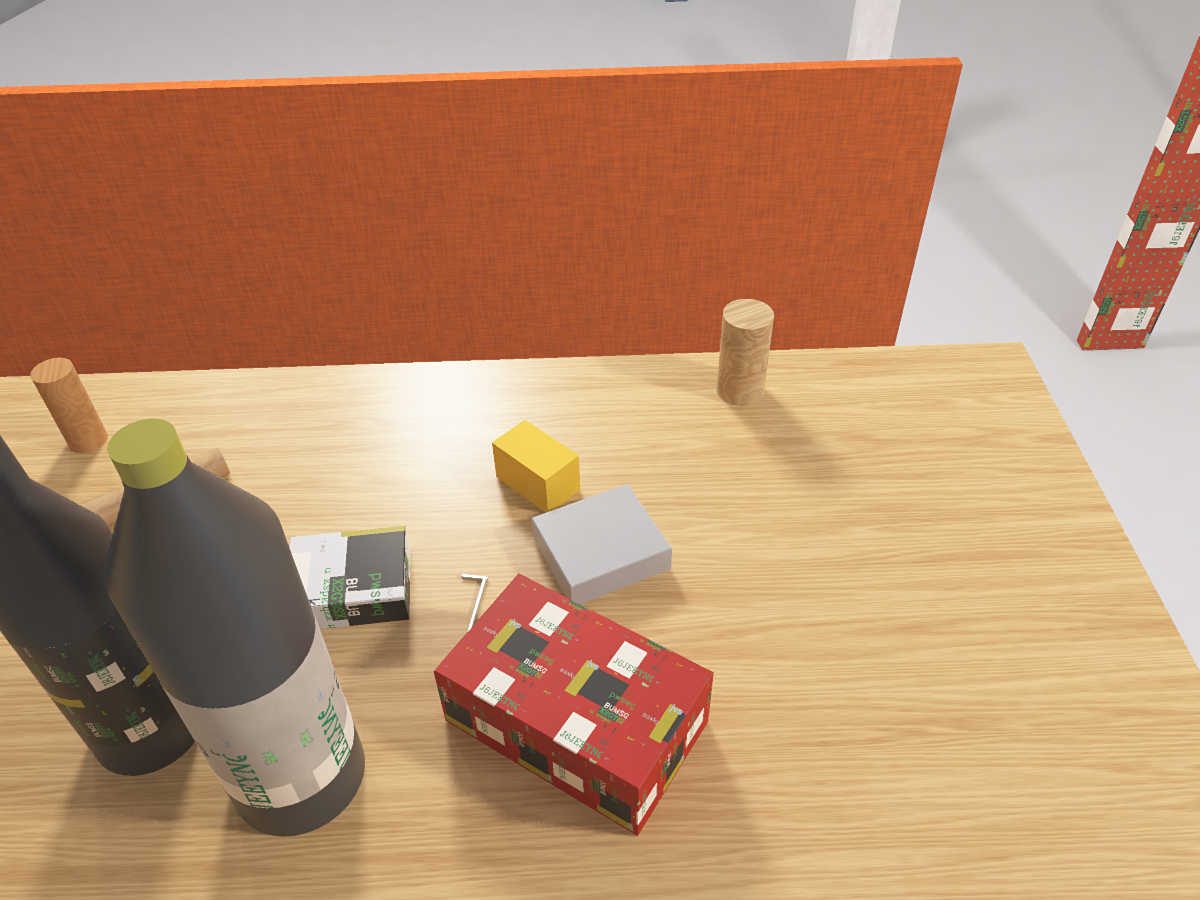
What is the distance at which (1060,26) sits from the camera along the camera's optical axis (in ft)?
11.760

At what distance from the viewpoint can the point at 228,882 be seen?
0.617 metres

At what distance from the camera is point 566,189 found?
1234mm

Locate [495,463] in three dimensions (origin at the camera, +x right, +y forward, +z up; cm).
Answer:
(-9.0, 85.1, -1.2)

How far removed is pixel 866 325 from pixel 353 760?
100.0 centimetres

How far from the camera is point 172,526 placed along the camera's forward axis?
1.516 ft

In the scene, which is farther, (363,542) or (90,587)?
(363,542)

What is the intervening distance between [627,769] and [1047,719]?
30.7 cm

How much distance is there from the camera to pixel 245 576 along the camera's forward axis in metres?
0.485

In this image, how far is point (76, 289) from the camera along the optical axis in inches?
51.69

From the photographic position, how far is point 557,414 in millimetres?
920

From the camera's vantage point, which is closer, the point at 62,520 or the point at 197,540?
the point at 197,540

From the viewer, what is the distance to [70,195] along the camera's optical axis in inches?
47.91

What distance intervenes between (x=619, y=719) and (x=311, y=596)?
0.262m

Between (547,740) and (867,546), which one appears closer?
(547,740)

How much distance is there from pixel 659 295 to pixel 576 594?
0.685 m

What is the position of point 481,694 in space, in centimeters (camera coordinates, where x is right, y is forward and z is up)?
(-7.6, 63.7, -15.7)
